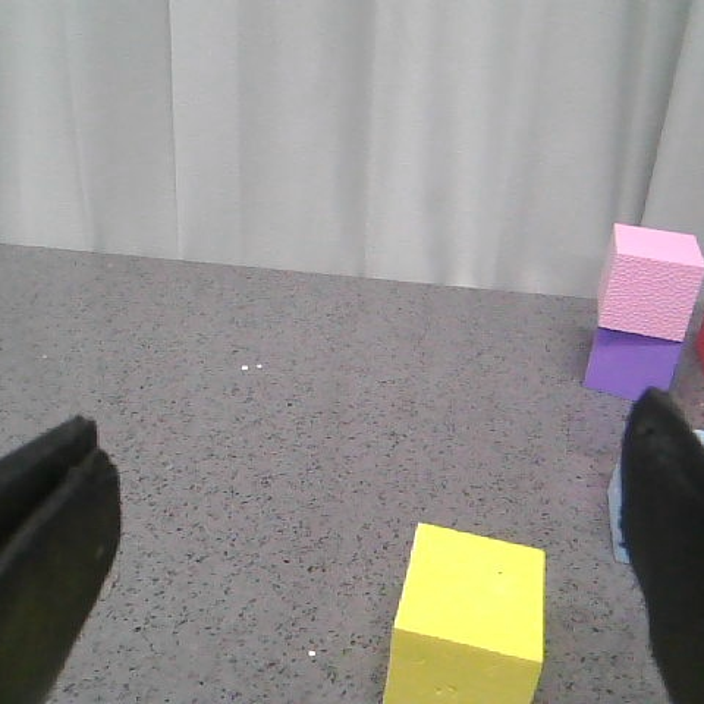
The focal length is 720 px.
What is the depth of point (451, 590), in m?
0.31
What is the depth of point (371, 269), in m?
0.72
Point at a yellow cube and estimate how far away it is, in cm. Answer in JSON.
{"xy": [468, 616], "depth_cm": 29.6}
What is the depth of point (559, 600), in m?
0.39
